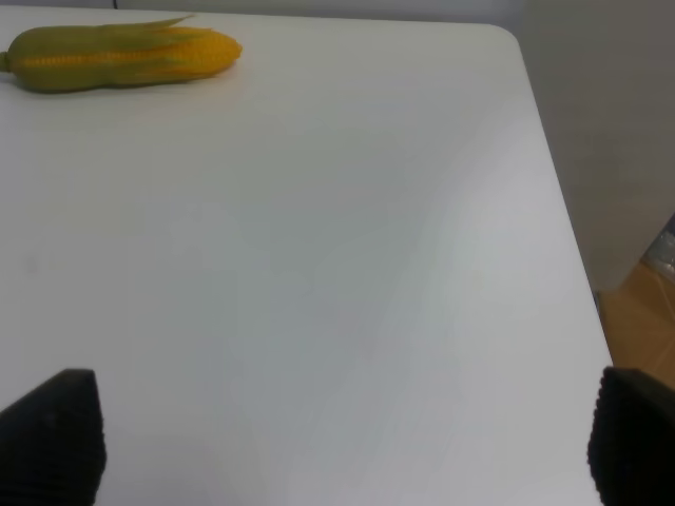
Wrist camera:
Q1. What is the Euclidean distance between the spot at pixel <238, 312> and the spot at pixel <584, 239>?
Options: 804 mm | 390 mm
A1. 804 mm

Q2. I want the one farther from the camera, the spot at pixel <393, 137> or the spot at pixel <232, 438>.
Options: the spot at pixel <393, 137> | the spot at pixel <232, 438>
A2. the spot at pixel <393, 137>

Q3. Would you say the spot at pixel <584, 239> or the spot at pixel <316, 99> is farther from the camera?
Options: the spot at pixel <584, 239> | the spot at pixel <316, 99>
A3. the spot at pixel <584, 239>

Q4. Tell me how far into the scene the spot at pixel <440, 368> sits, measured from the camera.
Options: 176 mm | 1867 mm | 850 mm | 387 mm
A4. 387 mm

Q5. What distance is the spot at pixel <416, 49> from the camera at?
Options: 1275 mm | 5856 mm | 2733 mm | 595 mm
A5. 595 mm

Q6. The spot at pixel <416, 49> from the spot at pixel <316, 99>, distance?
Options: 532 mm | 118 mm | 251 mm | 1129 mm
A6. 118 mm

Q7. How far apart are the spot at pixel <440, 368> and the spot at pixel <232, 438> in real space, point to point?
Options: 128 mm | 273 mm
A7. 128 mm

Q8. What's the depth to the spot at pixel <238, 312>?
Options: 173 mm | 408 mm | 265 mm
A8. 408 mm

